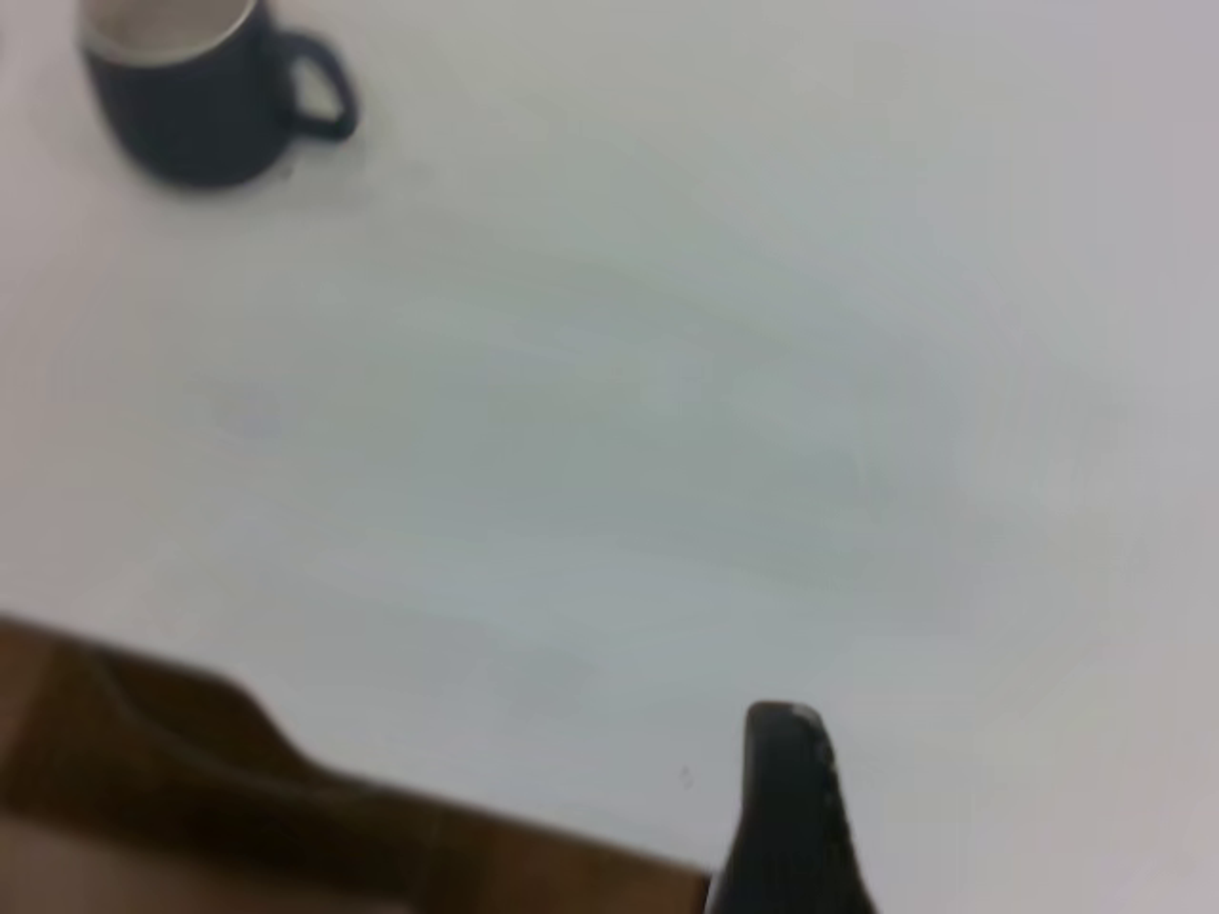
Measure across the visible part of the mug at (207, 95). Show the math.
Real span ~ 11.7 cm
Opposite edges: (96, 95), (355, 95)
Span in pixels = 355 - 96 = 259 px
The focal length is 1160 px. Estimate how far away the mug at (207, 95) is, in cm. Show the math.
Distance from the camera = focal length * real span / span in pixels = 1160 * 11.7 / 259 = 52.4 cm
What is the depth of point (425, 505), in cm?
52.1
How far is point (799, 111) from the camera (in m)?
0.622
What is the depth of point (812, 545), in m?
0.519
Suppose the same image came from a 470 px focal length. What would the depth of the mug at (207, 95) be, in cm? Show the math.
Distance from the camera = focal length * real span / span in pixels = 470 * 11.7 / 259 = 21.2 cm
